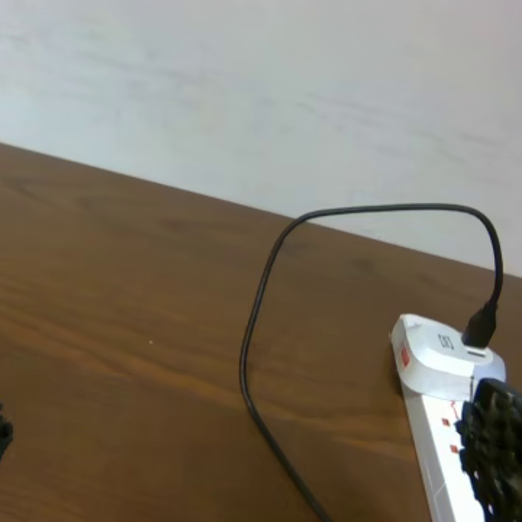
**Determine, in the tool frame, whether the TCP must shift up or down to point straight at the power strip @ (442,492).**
Down

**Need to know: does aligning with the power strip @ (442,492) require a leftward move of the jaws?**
No

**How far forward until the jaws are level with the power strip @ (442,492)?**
About 4.9 in

